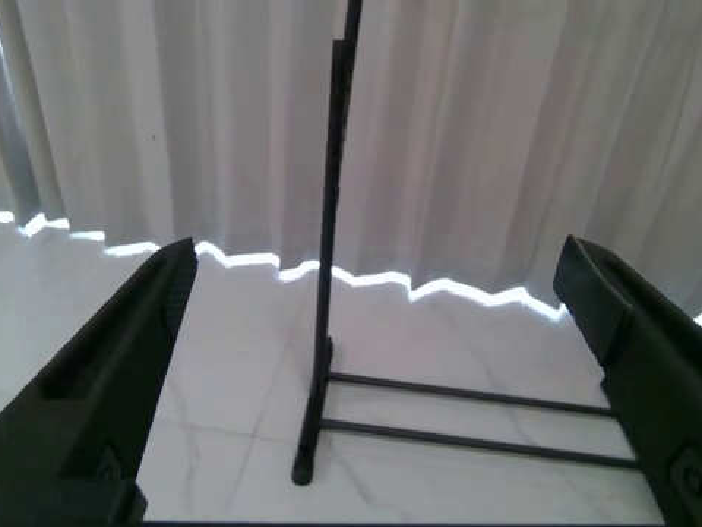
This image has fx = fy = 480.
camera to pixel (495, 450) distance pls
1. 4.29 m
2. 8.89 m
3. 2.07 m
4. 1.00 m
4.
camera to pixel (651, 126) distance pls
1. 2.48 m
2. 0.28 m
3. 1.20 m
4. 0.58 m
3.
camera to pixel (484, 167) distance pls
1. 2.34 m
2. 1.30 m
2.
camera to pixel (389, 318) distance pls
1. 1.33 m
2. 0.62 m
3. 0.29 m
1.
